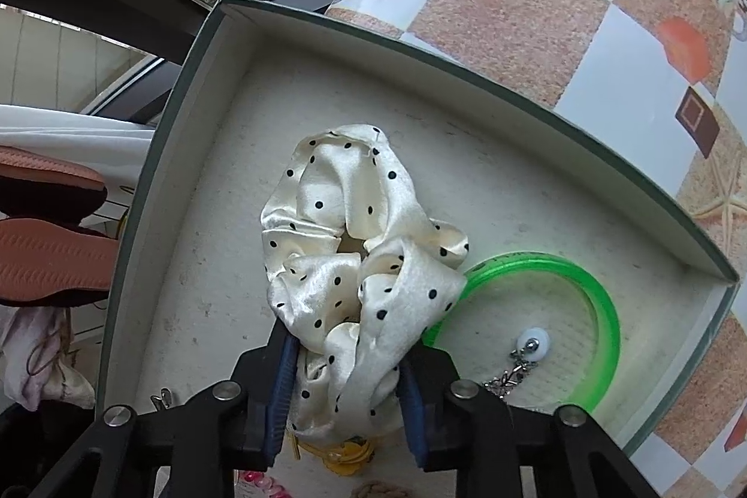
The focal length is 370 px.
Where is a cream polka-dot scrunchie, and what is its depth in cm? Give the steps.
Pixel: (330, 294)
Endpoints: (268, 298), (461, 263)
Apparent size = √((461 - 268)² + (298 - 263)²) = 196 px
Real size ≈ 5.7 cm
Distance from the camera = focal length × real size / apparent size = 370 × 5.7 / 196 = 10.8 cm
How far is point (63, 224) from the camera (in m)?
0.358
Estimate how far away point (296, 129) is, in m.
0.144
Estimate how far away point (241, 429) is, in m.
0.069
